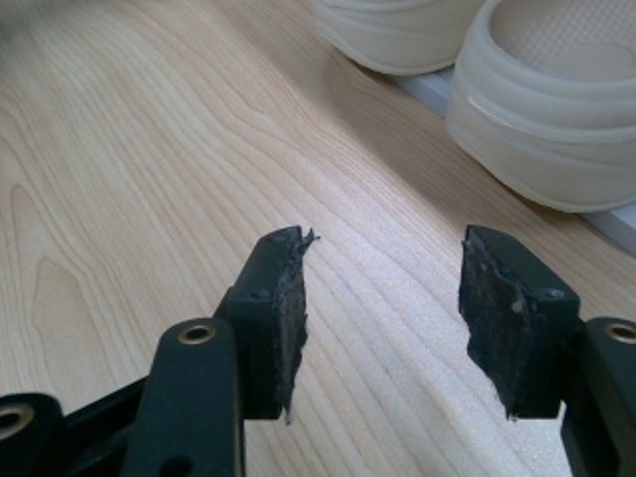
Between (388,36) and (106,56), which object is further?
(106,56)

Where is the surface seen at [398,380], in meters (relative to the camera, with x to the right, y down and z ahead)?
(0.029, 0.050, 0.151)

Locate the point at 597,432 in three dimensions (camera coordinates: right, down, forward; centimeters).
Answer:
(4.2, 2.9, 6.2)

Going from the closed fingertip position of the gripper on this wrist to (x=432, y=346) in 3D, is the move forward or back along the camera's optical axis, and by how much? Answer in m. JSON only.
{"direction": "forward", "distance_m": 0.044}

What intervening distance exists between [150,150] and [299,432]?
16.7 cm

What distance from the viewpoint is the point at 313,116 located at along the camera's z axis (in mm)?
230

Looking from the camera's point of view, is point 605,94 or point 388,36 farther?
point 388,36

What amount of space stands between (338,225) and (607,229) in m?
0.11

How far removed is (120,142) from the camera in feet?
0.81

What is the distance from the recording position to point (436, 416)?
143 mm

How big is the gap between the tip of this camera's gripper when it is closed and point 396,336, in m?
0.06

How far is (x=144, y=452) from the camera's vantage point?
0.05 metres

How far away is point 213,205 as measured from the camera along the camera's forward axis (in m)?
0.21

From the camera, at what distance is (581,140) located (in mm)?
127

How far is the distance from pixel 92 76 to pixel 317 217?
19.3 centimetres

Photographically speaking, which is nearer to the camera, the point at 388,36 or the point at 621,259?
the point at 621,259

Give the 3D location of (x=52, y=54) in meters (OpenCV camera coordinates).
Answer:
(-0.180, -0.126, 0.307)

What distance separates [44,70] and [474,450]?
33.4cm

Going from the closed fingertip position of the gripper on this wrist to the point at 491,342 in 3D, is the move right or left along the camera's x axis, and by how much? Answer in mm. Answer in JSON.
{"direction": "right", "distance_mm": 19}

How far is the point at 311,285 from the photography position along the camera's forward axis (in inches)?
6.99

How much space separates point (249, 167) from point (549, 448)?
17.1 cm

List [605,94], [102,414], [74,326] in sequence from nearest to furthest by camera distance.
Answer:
1. [102,414]
2. [605,94]
3. [74,326]

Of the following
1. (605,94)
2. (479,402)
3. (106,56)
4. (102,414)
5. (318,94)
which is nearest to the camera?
(102,414)

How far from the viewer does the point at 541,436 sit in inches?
5.24

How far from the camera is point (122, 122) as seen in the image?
25.5 centimetres

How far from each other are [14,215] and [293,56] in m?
0.17

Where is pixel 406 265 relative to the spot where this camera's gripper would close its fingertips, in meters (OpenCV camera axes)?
(0.019, 0.004, 0.063)
